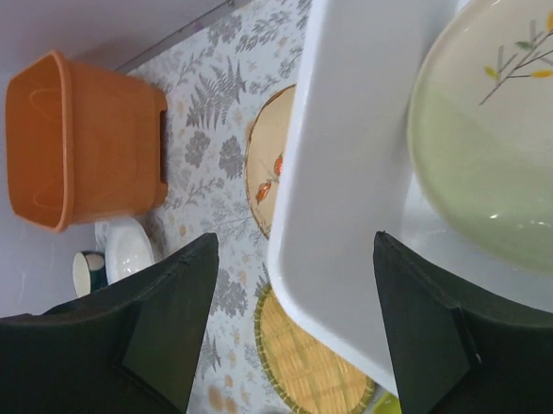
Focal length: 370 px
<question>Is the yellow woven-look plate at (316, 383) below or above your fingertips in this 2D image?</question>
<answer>below</answer>
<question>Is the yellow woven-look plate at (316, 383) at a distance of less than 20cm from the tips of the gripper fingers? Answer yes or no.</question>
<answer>no</answer>
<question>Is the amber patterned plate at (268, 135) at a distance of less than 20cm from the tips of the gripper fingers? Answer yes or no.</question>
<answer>no</answer>
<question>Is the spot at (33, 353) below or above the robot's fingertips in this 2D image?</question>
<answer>below</answer>
